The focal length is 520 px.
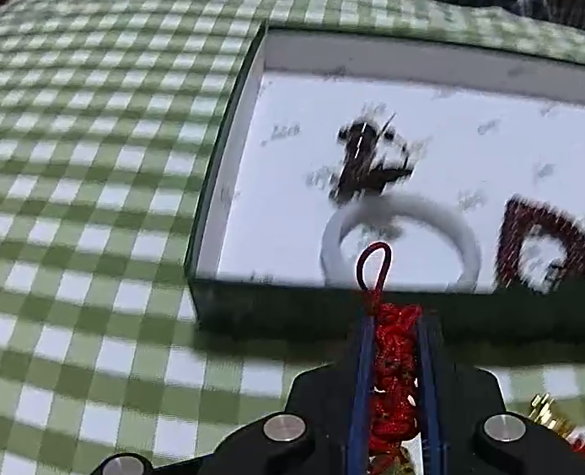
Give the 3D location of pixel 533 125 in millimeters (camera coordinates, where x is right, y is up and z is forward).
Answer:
(155, 73, 306)

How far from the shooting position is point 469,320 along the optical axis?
18.3 cm

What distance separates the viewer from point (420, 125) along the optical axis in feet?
0.980

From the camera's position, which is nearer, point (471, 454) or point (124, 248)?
point (471, 454)

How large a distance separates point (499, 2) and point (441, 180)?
1.534 ft

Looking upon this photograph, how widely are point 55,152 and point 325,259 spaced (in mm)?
172

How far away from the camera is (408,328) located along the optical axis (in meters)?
0.118

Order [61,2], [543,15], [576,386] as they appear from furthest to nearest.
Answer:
[543,15], [61,2], [576,386]

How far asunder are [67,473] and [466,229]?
195 mm

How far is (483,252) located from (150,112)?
0.686 ft

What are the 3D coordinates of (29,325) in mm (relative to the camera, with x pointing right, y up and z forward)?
(-112, -38, 198)

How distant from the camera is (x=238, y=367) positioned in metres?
0.190

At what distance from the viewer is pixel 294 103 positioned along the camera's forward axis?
31.1 cm

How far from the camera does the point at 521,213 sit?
236mm

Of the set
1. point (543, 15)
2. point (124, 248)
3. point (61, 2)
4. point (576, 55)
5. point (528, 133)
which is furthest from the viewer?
point (543, 15)

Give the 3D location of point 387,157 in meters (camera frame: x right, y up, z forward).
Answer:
(0.051, 0.043, 0.278)

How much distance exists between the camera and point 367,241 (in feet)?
0.766

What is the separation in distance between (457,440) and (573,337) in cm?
15.2

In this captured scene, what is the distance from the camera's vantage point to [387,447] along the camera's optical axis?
11.0 cm

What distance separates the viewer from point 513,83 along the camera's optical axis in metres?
0.327

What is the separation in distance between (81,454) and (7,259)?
0.105 metres

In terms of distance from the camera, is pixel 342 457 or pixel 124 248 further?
pixel 124 248

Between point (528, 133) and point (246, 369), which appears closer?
point (246, 369)
